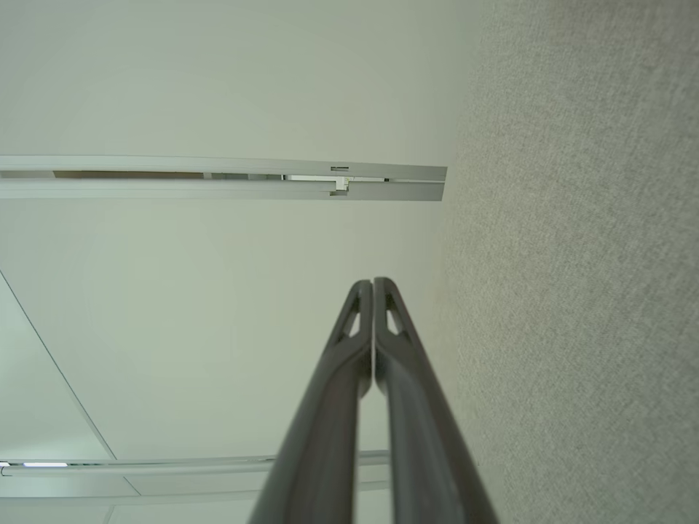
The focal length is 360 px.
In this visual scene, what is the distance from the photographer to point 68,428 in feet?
3.614

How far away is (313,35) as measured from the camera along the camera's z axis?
58.6cm

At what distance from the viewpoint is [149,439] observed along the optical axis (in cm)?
114.5

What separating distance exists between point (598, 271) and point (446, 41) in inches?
22.39

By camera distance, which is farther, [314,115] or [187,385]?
[187,385]

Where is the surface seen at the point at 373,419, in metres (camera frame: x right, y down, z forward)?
(0.076, 0.504, 1.147)

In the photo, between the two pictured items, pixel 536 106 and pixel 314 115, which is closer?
pixel 536 106

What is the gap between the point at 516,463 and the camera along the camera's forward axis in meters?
0.242

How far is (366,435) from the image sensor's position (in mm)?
1195

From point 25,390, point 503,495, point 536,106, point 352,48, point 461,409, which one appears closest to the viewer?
point 536,106

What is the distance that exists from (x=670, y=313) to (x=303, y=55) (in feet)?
2.070

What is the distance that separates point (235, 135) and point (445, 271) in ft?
1.611

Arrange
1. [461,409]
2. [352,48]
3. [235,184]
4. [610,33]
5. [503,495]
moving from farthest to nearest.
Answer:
[235,184] → [352,48] → [461,409] → [503,495] → [610,33]

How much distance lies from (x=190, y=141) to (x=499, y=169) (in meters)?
0.600

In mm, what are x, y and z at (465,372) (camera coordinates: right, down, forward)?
(106, 101, 325)

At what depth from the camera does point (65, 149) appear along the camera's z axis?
0.671 meters

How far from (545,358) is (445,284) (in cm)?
17.9

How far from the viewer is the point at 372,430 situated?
3.876 ft

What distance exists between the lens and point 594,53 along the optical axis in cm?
17.1

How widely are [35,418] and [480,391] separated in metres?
1.355

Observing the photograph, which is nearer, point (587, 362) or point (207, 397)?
point (587, 362)

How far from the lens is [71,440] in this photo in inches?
44.72

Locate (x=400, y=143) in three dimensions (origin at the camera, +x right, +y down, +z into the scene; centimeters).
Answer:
(10.0, -23.0, 68.8)
